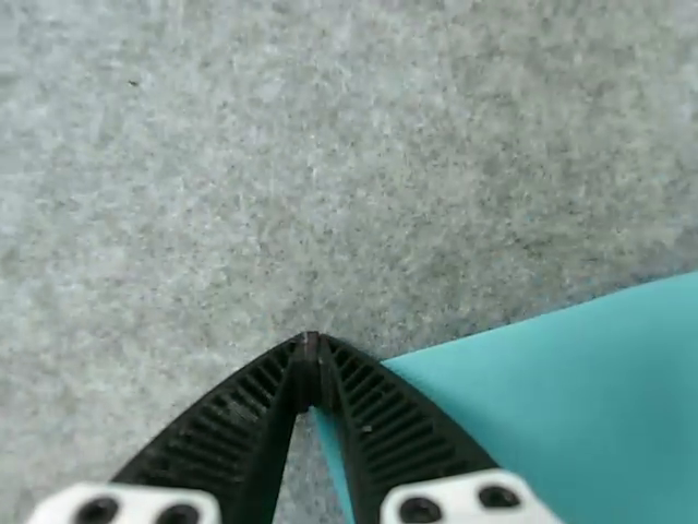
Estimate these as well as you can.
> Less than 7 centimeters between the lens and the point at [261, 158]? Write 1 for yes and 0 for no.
0
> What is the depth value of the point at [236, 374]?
10.5 centimeters
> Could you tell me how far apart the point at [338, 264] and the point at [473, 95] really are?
5.3 centimeters
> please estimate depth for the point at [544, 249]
12.3 centimeters
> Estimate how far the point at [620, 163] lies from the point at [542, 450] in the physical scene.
7.2 centimeters
